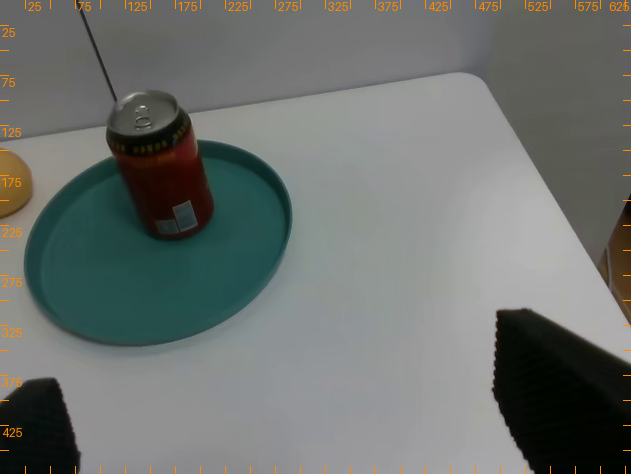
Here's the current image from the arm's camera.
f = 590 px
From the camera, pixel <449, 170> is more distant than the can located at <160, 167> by 3.7 in.
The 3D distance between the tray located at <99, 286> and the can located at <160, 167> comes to 4.2 in.
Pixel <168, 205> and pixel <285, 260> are 3.9 in apart.
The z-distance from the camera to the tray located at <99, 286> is 18.1 in.
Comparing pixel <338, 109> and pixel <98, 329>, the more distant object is pixel <338, 109>.
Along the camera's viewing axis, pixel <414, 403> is 14.5 in out.
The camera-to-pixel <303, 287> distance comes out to 17.5 in.
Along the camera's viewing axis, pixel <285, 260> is 18.4 in out.
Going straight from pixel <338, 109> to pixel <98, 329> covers 12.8 in.
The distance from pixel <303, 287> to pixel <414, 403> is 4.9 in.
